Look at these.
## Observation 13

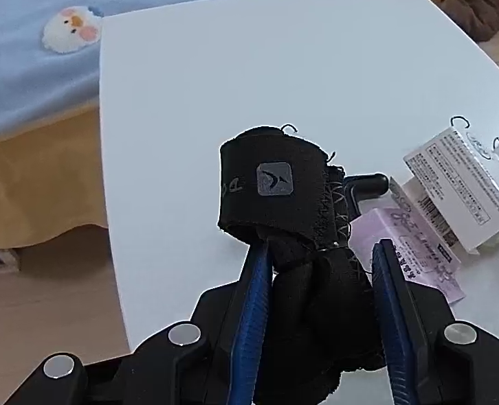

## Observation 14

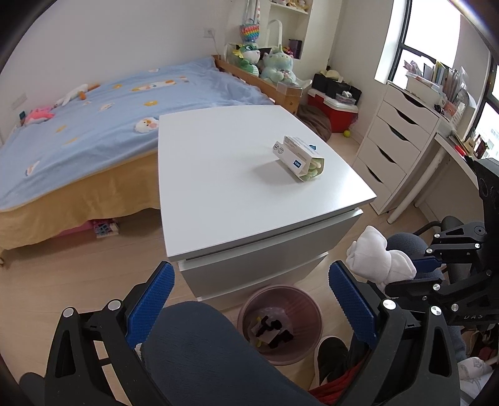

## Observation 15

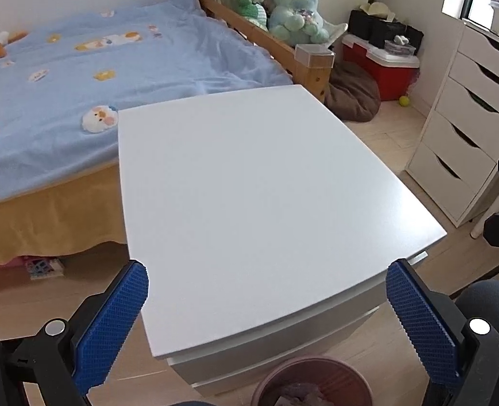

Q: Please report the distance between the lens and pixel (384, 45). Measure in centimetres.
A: 134.3 cm
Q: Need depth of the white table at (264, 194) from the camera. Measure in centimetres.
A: 33.8 cm
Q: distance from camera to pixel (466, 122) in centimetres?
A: 79.5 cm
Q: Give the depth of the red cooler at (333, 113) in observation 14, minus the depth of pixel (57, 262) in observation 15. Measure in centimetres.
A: 63.1 cm
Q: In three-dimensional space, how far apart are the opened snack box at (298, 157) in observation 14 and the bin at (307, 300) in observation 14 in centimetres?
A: 36.6 cm
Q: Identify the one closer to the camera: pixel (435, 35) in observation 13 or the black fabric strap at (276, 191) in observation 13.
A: the black fabric strap at (276, 191) in observation 13
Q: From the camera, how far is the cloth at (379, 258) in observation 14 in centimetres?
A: 12.5 cm
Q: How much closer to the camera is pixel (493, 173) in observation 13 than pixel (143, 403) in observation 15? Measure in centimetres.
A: 34.9 cm
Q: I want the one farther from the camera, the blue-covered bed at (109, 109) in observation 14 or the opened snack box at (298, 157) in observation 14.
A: the blue-covered bed
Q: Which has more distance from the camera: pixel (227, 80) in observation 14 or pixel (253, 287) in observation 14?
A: pixel (227, 80) in observation 14
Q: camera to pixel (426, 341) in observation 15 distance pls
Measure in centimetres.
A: 7.2 cm
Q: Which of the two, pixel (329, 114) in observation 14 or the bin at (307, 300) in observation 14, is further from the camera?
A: pixel (329, 114) in observation 14
